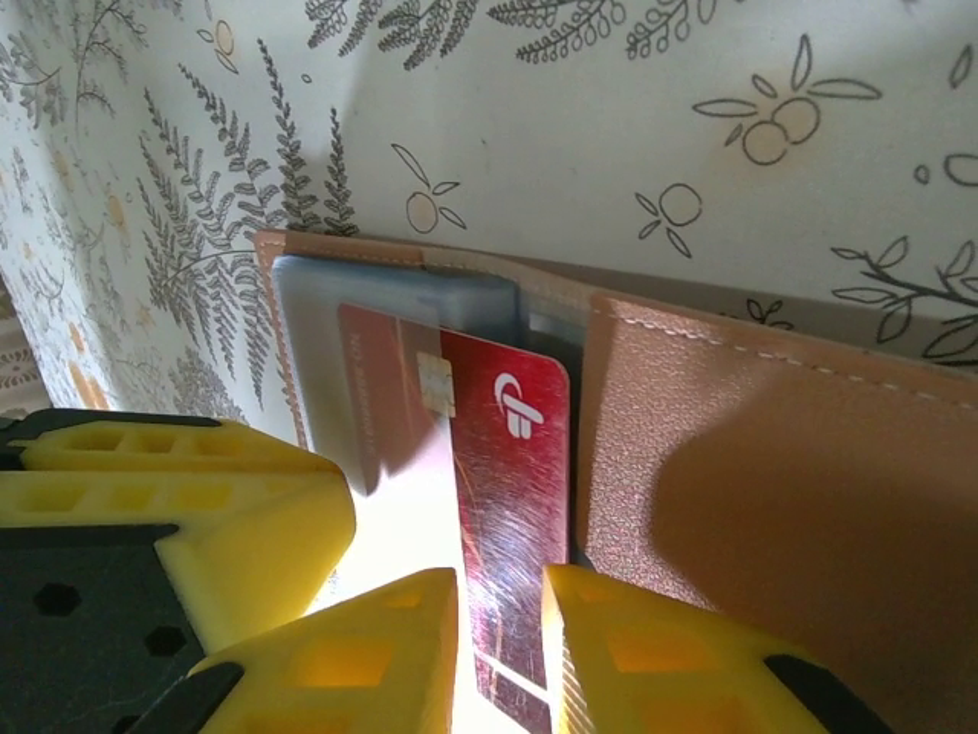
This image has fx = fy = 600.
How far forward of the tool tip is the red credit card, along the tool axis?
2.6 cm
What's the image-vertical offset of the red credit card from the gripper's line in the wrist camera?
2.5 cm up
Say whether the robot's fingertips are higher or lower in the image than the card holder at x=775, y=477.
lower
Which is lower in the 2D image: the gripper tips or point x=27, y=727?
point x=27, y=727
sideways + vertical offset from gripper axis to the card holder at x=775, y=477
3.2 cm to the right; 3.0 cm up
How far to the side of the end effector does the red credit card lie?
1.5 cm to the left
